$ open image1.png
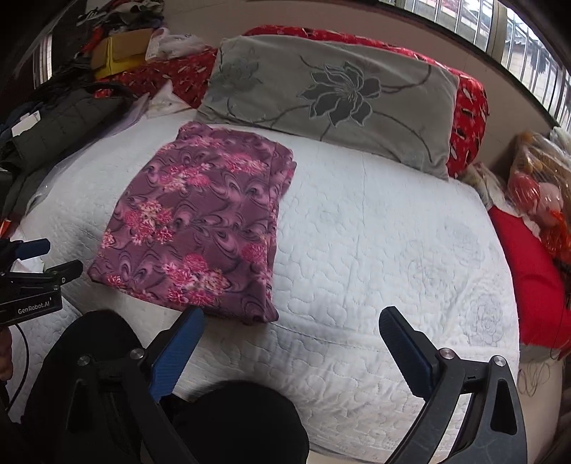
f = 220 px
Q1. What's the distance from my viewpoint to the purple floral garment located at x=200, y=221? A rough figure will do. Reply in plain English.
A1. Relative to the camera, the purple floral garment located at x=200, y=221 sits at a depth of 21 centimeters.

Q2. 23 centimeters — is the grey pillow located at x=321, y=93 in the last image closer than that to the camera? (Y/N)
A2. N

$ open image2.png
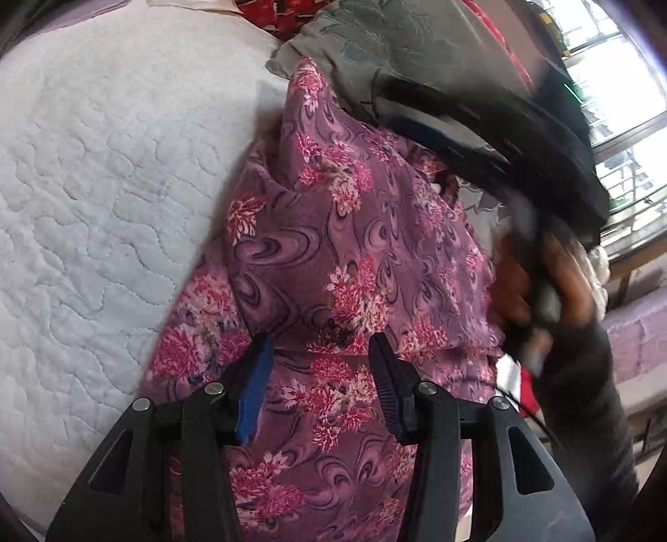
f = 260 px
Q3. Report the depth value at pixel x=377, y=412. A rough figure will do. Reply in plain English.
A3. The photo places pixel x=377, y=412 at a depth of 15 centimeters.

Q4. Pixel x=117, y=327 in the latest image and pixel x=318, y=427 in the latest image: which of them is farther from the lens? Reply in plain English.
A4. Of pixel x=117, y=327 in the latest image and pixel x=318, y=427 in the latest image, the more distant from the viewpoint is pixel x=318, y=427 in the latest image.

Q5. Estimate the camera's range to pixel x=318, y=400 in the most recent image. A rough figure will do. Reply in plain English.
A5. The scene depth at pixel x=318, y=400 in the most recent image is 13 centimeters.

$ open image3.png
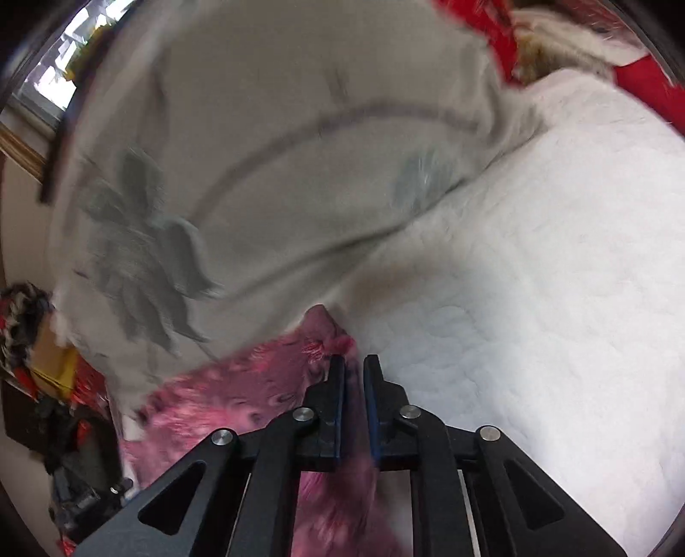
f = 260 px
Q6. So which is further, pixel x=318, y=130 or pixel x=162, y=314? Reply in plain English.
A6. Between pixel x=318, y=130 and pixel x=162, y=314, the greater distance from the camera belongs to pixel x=162, y=314.

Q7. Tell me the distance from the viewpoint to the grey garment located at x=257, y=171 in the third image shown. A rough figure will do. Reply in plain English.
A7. Measured from the camera, the grey garment located at x=257, y=171 in the third image shown is 12 centimeters away.

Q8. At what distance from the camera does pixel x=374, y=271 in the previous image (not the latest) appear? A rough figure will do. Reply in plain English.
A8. The scene depth at pixel x=374, y=271 in the previous image (not the latest) is 15 centimeters.

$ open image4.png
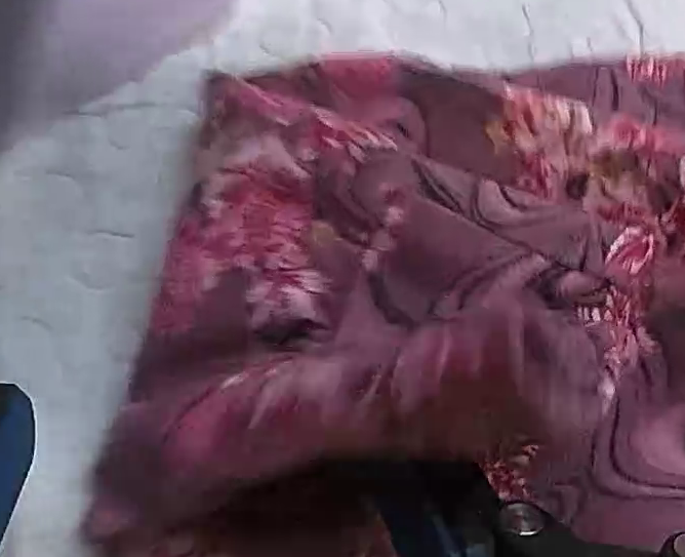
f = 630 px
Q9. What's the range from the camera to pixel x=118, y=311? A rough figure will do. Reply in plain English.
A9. The camera's distance to pixel x=118, y=311 comes out to 13 centimeters.

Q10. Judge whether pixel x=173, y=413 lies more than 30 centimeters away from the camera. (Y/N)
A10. N

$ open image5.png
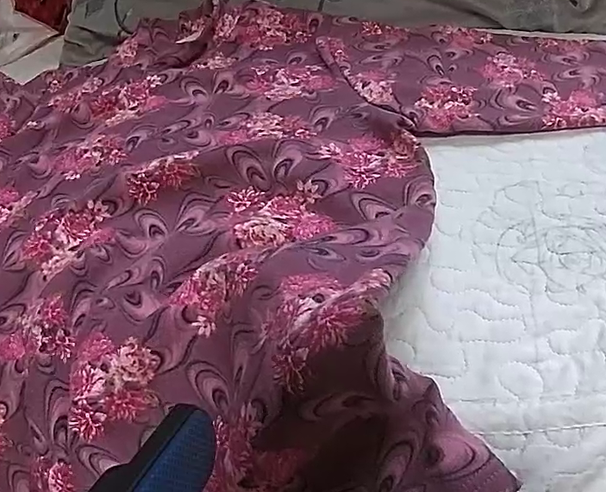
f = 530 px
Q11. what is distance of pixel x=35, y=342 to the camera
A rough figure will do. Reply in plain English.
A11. Along the camera's viewing axis, pixel x=35, y=342 is 26 centimeters out.

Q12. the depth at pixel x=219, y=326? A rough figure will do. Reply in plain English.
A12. Measured from the camera, pixel x=219, y=326 is 25 centimeters away.

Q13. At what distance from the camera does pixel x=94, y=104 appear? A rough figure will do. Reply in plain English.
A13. Looking through the camera, pixel x=94, y=104 is about 42 centimeters away.

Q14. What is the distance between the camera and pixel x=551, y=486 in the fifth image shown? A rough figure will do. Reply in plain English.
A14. Along the camera's viewing axis, pixel x=551, y=486 in the fifth image shown is 18 centimeters out.

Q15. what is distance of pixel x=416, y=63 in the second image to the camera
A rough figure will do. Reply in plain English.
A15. Pixel x=416, y=63 in the second image appears at a camera distance of 20 centimeters.

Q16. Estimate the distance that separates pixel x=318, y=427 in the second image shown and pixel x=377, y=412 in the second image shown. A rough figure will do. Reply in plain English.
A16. The actual distance between pixel x=318, y=427 in the second image shown and pixel x=377, y=412 in the second image shown is close to 5 centimeters.

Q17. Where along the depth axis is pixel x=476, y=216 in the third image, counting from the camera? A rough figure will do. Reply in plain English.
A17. Along the camera's viewing axis, pixel x=476, y=216 in the third image is 12 centimeters out.

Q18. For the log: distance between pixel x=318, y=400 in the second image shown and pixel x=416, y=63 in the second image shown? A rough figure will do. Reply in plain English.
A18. Pixel x=416, y=63 in the second image shown lies at a distance from pixel x=318, y=400 in the second image shown of about 33 centimeters.

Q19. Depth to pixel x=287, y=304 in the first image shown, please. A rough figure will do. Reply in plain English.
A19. The distance between the lens and pixel x=287, y=304 in the first image shown is 20 centimeters.

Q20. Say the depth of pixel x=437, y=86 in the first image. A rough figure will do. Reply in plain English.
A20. The scene depth at pixel x=437, y=86 in the first image is 29 centimeters.

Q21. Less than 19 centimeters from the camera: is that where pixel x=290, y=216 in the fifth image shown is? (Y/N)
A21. N

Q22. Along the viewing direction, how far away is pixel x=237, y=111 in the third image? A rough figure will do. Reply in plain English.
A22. The camera sees pixel x=237, y=111 in the third image at a depth of 10 centimeters.

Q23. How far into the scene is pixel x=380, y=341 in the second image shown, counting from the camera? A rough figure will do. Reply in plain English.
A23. The camera sees pixel x=380, y=341 in the second image shown at a depth of 11 centimeters.

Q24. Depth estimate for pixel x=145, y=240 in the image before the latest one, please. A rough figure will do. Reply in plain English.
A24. Seen from the camera, pixel x=145, y=240 in the image before the latest one lies at a depth of 14 centimeters.

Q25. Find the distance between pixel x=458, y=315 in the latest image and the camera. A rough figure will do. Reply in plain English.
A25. From where the picture was taken, pixel x=458, y=315 in the latest image is about 24 centimeters away.

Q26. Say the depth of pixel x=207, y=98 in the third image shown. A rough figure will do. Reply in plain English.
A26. The camera is separated from pixel x=207, y=98 in the third image shown by 9 centimeters.

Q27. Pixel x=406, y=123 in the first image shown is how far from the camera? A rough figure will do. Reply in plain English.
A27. From where the picture was taken, pixel x=406, y=123 in the first image shown is about 35 centimeters away.

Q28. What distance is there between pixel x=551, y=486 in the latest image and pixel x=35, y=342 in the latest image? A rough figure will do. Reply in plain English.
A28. Taking depth into account, pixel x=551, y=486 in the latest image and pixel x=35, y=342 in the latest image are 26 centimeters apart.

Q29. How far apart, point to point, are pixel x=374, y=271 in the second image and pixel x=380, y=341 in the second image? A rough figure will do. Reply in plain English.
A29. Pixel x=380, y=341 in the second image lies at a distance from pixel x=374, y=271 in the second image of about 5 centimeters.

